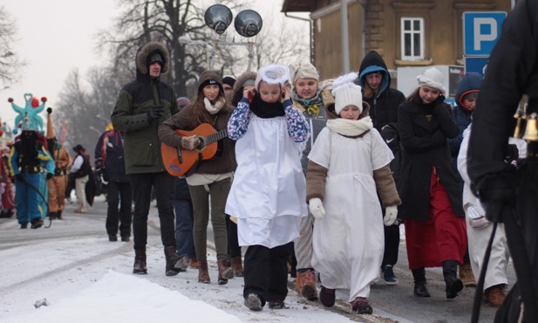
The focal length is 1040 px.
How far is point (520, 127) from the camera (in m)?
3.979
